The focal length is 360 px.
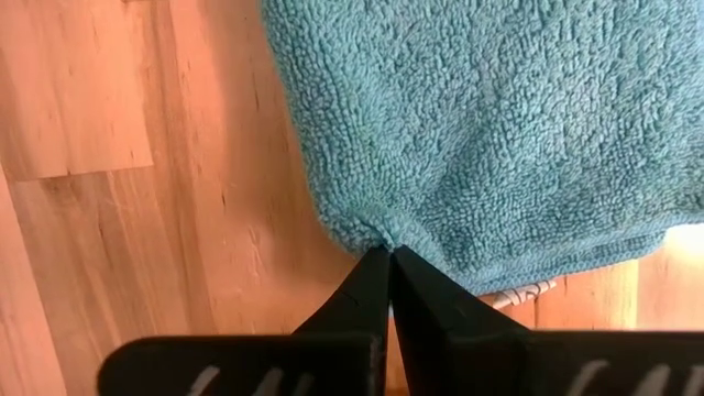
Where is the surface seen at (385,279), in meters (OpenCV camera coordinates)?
(0.007, 0.018, 0.080)

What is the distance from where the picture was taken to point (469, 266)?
5.00 inches

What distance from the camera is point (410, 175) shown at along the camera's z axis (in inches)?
4.69

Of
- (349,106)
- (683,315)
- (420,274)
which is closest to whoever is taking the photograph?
(420,274)

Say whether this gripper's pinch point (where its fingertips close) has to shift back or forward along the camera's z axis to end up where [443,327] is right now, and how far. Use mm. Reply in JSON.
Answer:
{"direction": "back", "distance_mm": 49}

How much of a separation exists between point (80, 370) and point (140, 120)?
0.09 meters

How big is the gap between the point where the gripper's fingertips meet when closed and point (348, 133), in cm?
4.1

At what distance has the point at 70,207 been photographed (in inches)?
4.44

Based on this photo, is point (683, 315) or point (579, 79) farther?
point (683, 315)

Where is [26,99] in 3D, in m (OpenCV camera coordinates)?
(-0.099, -0.030, 0.106)

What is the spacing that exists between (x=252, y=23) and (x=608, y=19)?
115mm

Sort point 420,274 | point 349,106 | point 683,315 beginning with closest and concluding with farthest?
point 420,274 → point 349,106 → point 683,315

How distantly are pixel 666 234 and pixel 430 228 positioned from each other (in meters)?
0.10

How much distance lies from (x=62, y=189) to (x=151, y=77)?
0.150 feet

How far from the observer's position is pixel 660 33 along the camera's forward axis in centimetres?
11.6

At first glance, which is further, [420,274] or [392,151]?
[392,151]

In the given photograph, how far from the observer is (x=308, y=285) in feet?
0.42

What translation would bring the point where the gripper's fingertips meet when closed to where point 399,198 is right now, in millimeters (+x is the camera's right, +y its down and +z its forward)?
(4, -19, 10)

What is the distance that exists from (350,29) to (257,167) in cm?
5.2

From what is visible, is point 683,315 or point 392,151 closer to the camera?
point 392,151

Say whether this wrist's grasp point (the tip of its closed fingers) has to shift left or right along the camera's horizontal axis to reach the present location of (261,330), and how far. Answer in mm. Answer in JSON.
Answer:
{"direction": "left", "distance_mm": 45}

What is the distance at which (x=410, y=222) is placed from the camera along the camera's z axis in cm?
12.0

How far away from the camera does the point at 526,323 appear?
0.469 feet

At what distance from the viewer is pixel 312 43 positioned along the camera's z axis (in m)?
0.10

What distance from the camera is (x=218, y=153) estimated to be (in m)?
0.12

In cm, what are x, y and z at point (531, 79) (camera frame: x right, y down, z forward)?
(5.7, -3.9, 11.5)

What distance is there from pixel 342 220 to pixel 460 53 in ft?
0.21
